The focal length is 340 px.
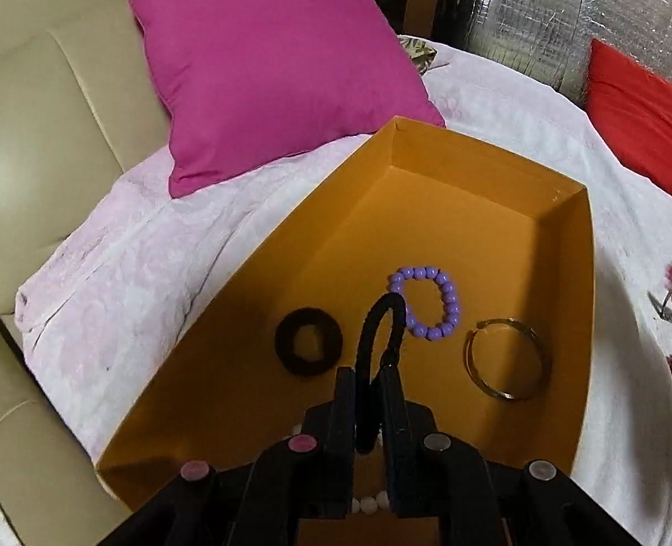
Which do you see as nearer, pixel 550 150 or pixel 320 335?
pixel 320 335

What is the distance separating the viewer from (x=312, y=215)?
236 millimetres

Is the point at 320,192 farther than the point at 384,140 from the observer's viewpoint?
No

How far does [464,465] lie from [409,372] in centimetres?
14.3

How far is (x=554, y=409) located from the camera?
16.0cm

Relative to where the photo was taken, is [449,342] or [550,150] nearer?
[449,342]

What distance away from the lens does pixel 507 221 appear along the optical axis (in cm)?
29.8

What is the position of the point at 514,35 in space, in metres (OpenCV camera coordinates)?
(0.515, -0.726, 0.745)

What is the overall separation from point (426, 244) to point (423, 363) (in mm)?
107

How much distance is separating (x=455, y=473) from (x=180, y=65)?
0.373 meters

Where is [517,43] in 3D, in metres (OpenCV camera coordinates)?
(0.527, -0.707, 0.758)

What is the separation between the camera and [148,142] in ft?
1.085

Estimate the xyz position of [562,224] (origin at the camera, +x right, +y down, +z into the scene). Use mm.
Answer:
(213, -48, 274)

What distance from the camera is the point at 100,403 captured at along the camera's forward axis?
197 millimetres

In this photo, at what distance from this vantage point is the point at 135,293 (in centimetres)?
24.5

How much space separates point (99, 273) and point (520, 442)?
35.4 cm

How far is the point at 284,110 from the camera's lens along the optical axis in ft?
1.047

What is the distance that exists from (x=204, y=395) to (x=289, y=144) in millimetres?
263

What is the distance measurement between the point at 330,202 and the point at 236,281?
0.104 metres

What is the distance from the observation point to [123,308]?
23.7 cm

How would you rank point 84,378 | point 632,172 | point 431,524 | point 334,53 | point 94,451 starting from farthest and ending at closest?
point 632,172 > point 334,53 > point 84,378 > point 94,451 > point 431,524

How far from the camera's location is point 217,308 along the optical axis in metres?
0.173

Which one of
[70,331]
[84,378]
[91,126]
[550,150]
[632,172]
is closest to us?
[84,378]
